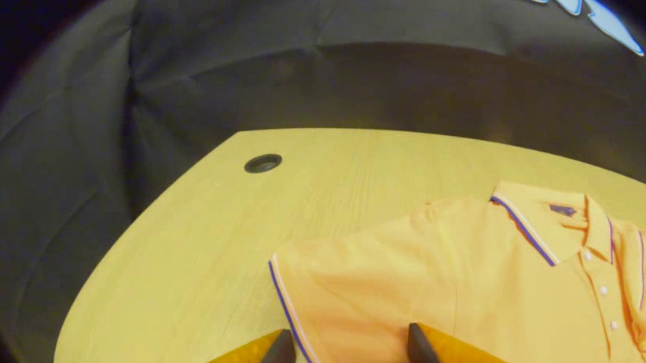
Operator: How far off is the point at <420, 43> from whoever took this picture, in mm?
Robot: roughly 333 mm
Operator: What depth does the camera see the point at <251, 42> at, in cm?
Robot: roughly 40.4 cm
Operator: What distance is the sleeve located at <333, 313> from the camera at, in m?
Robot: roughly 0.141 m
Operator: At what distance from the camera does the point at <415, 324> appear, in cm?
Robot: roughly 11.9 cm
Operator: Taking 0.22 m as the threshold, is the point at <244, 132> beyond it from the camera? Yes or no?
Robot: yes
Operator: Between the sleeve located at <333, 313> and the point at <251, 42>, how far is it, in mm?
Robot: roughly 505 mm
